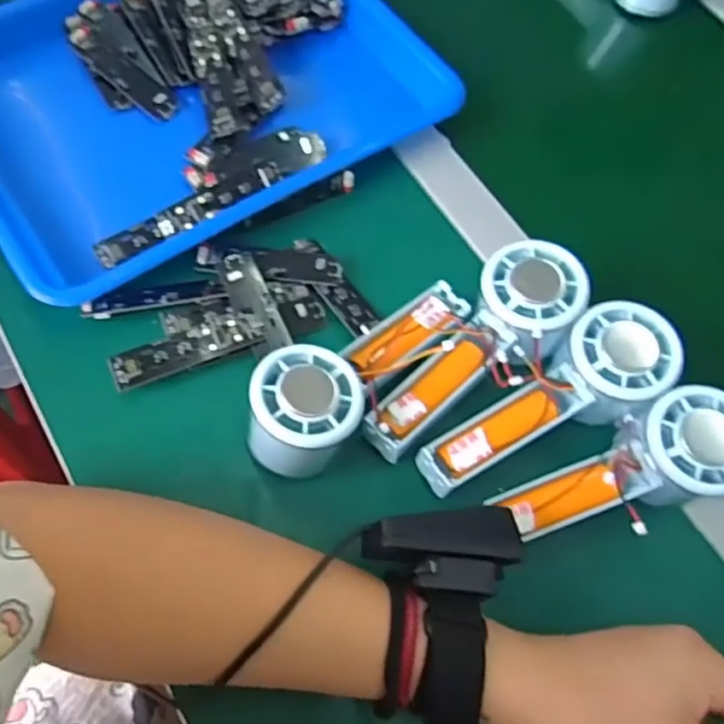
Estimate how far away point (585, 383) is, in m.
0.354
